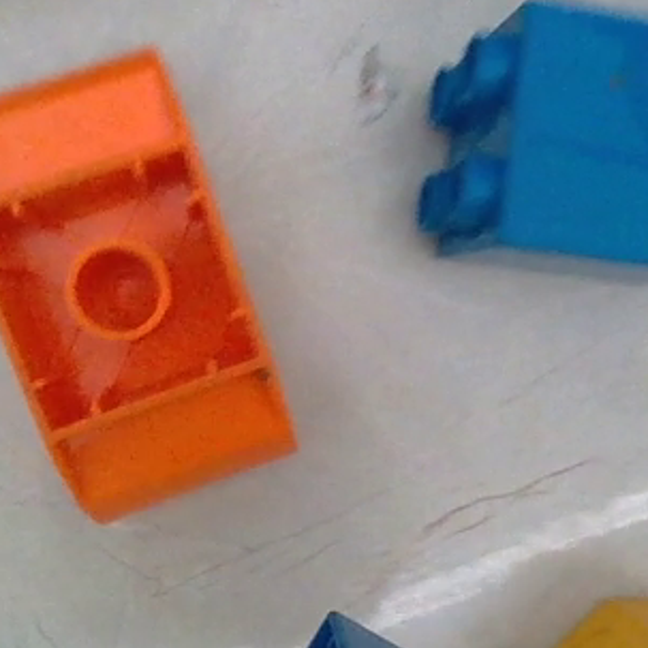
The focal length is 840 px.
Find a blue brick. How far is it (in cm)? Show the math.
Pixel: (610, 135)
Opposite edges: (590, 256), (616, 16)
Size in pixels = sqrt((616 - 590)^2 + (256 - 16)^2) = 241 px
Physical size: about 3.1 cm
Depth = focal length * physical size / size in pixels = 840 * 3.1 / 241 = 10.8 cm
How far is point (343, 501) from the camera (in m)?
0.14
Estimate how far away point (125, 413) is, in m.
0.11
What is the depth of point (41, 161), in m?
0.11
